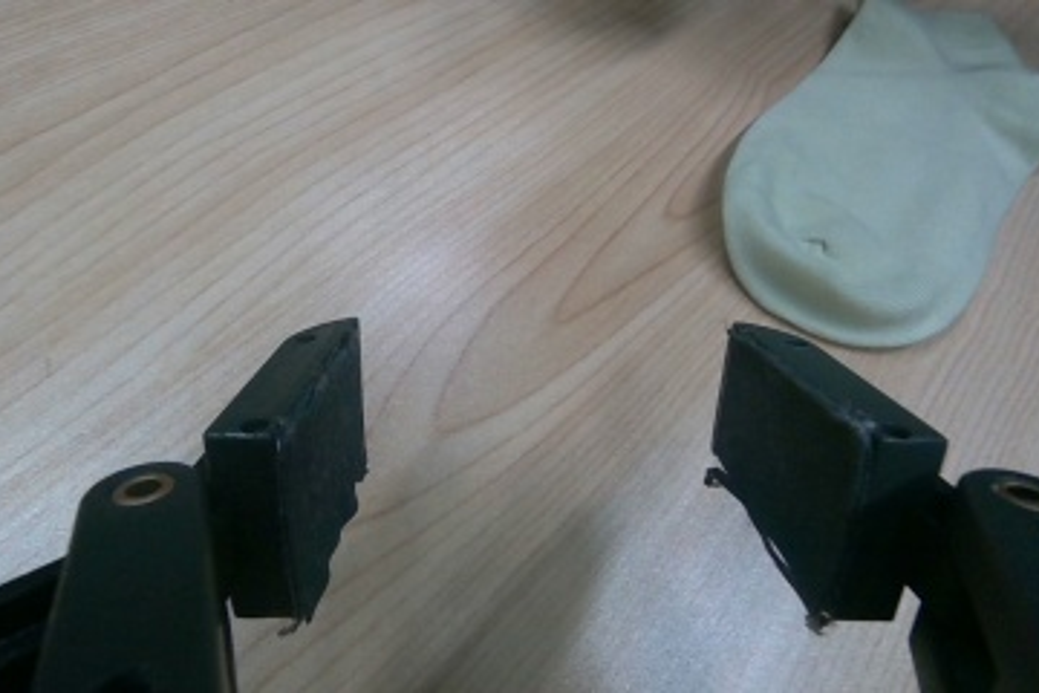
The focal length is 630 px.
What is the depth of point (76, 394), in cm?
11.7
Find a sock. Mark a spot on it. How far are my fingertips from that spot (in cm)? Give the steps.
Where the fingertips would meet: at (541, 382), depth ≈ 11.2 cm
Sock: at (881, 166), depth ≈ 19.1 cm
Ahead = object depth − fingertip depth = 19.1 − 11.2 = 7.9 cm
Right of the fingertips ≈ 11.2 cm
Down from the fingertips ≈ -6.2 cm
Straight-line distance = √(ahead² + right² + down²) = √(7.9² + 11.2² + (-6.2)²) = 15.0 cm
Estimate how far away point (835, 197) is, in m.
0.179
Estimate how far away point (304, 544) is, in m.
0.070
